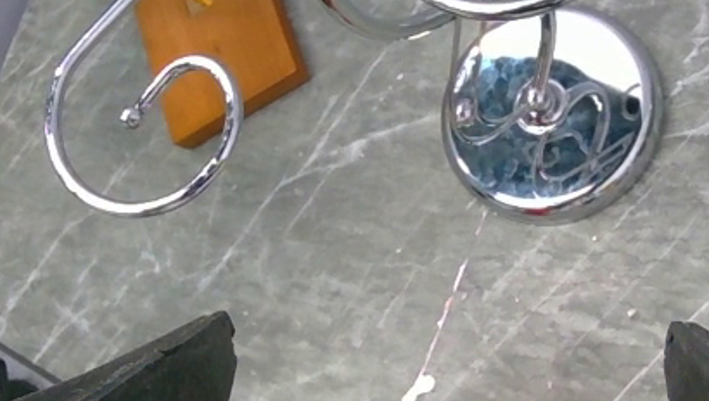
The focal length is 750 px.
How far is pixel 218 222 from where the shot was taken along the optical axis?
60.6cm

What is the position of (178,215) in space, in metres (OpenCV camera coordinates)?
(-0.136, 0.013, 0.626)

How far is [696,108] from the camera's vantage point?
17.59 inches

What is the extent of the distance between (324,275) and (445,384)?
12.2cm

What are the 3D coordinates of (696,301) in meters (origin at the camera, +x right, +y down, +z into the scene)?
(0.205, 0.061, 0.424)

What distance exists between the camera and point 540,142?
472 mm

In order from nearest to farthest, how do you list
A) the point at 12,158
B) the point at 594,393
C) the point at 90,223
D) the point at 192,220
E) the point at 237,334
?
the point at 594,393, the point at 237,334, the point at 192,220, the point at 90,223, the point at 12,158

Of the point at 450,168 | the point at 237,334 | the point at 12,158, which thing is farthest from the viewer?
the point at 12,158

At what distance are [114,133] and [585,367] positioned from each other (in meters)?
0.44

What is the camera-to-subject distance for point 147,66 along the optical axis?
673 millimetres

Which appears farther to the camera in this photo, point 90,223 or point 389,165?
point 90,223

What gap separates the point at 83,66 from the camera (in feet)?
2.33

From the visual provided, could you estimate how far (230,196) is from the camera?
60.6 centimetres

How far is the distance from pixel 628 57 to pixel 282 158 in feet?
0.88

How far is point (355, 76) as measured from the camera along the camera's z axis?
0.57 meters

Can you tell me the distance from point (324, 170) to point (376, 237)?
0.07 meters

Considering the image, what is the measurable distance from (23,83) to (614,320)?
57.5 cm

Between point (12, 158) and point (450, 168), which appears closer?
point (450, 168)

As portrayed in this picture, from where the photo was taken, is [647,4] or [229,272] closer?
[647,4]

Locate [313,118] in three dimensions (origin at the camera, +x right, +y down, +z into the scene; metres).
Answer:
(-0.028, -0.061, 0.583)

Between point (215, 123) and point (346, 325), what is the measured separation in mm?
192

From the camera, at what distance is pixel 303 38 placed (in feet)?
1.97

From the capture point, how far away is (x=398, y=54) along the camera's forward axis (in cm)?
55.8
